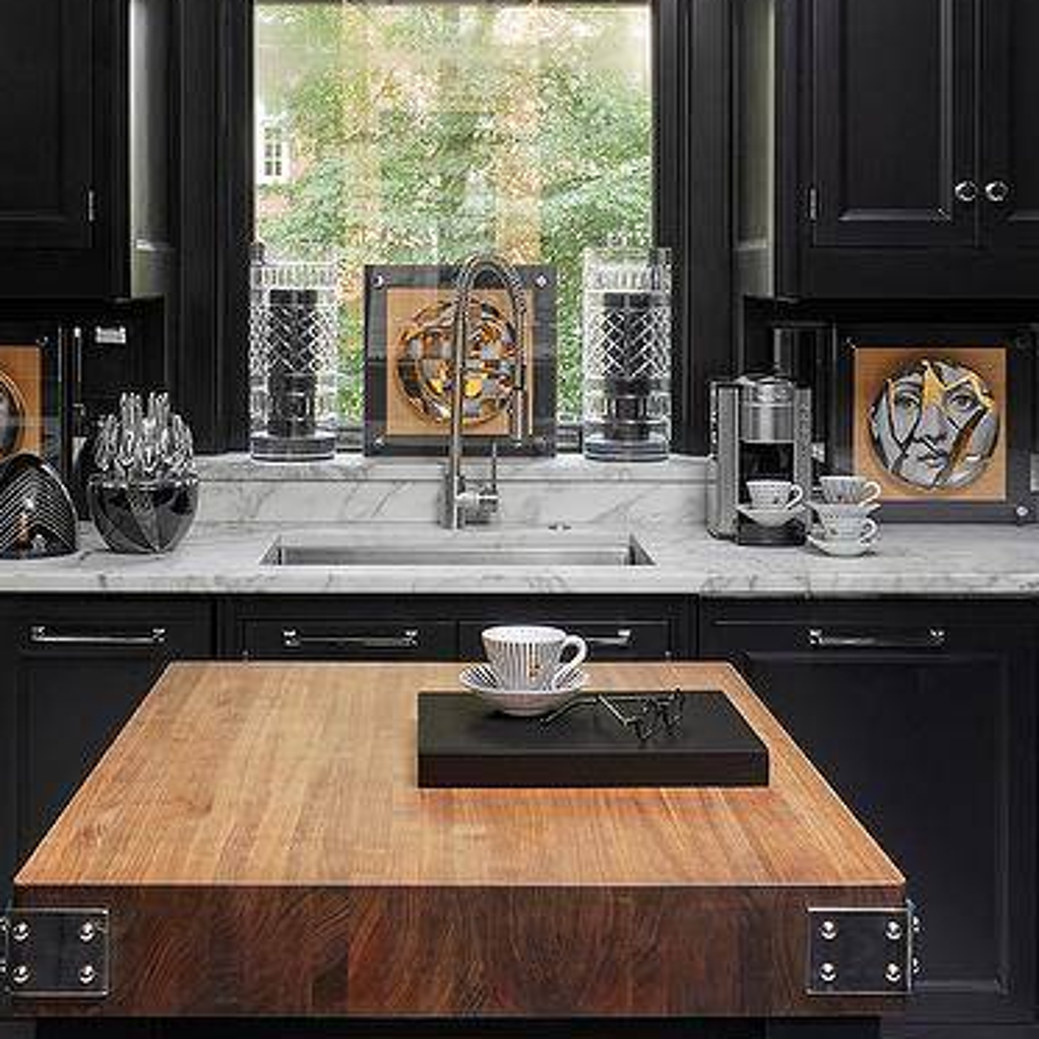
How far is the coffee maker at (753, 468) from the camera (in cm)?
357.4
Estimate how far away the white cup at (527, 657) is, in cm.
207.2
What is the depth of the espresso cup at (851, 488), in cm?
342.2
